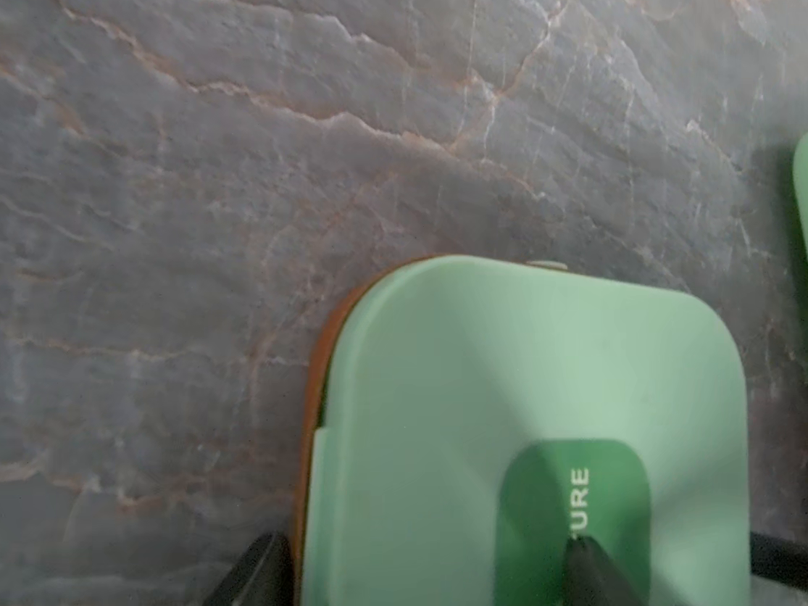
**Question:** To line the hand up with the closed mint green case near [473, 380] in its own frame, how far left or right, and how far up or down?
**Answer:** right: 1.0cm, then up: 3.2cm

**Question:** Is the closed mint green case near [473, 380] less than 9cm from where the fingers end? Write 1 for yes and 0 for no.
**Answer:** 1

